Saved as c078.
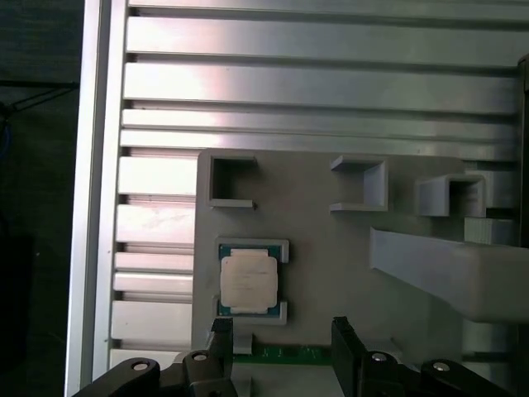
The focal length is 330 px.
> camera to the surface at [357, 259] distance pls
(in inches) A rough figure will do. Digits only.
10
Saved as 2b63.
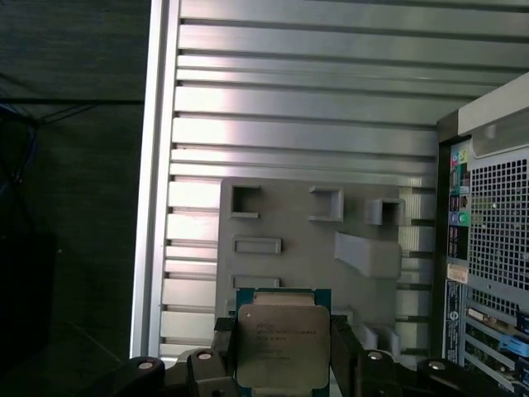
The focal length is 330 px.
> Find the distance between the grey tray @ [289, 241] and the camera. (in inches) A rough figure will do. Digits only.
16
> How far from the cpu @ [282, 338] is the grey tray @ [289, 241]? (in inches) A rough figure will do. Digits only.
10
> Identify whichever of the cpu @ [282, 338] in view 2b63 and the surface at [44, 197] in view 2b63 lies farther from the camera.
surface at [44, 197] in view 2b63
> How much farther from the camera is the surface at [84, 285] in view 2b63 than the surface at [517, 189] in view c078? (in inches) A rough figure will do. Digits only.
38
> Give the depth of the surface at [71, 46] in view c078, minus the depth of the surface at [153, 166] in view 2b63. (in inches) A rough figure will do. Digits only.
29
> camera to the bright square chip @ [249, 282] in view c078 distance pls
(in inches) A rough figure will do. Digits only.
10
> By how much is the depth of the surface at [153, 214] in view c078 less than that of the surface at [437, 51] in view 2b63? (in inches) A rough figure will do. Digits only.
6
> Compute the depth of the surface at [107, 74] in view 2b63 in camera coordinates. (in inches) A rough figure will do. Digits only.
51
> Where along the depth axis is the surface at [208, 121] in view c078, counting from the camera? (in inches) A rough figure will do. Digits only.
11
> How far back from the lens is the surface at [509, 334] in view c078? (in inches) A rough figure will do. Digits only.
11
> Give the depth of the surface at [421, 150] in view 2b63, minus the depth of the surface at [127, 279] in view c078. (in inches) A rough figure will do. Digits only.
5
